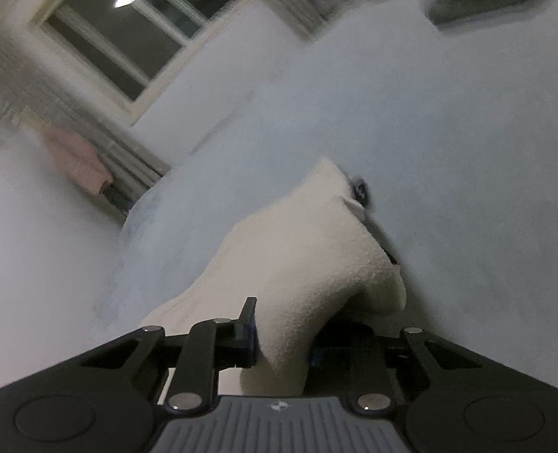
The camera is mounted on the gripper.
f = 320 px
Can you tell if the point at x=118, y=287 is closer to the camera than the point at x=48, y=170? yes
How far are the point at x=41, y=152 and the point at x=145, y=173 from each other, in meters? 0.97 m
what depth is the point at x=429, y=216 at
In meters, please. 0.17 m
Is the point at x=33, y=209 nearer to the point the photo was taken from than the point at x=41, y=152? yes
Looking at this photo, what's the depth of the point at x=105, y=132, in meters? 2.06 m
